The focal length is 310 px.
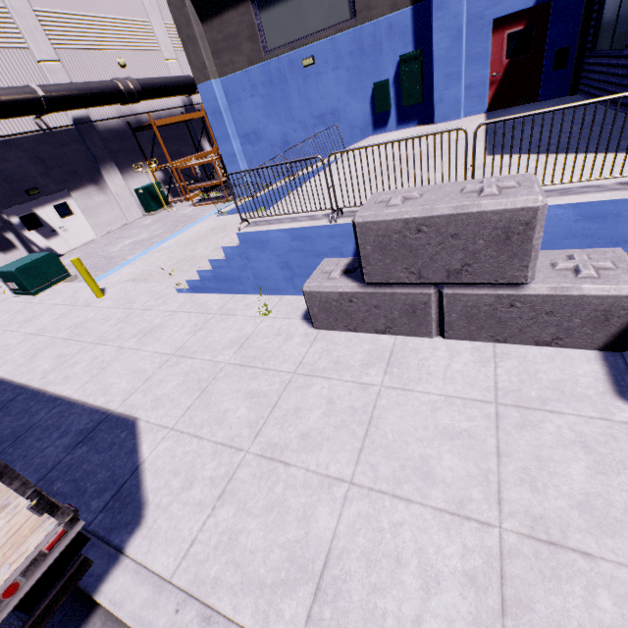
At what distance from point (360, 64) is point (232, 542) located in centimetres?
1477

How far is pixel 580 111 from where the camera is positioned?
25.3 feet

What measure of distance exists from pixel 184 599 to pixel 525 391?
148 inches

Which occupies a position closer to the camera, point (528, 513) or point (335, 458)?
point (528, 513)

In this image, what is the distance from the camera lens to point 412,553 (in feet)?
8.12

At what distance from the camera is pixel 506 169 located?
533cm

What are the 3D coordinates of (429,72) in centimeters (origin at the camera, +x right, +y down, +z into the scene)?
(411, -862, 1119)

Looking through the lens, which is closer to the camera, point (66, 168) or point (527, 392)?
point (527, 392)

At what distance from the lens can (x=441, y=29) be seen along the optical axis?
1008 centimetres

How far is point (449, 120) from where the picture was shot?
11359mm

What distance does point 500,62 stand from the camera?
402 inches

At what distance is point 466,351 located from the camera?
13.3 ft

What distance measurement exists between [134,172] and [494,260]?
21189 mm

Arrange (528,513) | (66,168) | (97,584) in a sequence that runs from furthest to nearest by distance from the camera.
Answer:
1. (66,168)
2. (97,584)
3. (528,513)

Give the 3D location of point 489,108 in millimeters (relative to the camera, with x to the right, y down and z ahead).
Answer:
(6136, -7202, 11000)

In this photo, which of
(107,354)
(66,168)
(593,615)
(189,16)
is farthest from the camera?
(66,168)

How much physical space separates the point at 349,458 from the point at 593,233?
3945mm

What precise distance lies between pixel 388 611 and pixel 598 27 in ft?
45.0

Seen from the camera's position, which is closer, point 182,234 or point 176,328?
point 176,328

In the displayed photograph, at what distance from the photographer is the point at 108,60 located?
17.0 meters

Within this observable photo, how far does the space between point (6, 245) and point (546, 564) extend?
19469 millimetres

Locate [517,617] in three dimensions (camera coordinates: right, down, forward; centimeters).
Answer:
(134, 200, 207)

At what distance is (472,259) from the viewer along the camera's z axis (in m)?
3.56
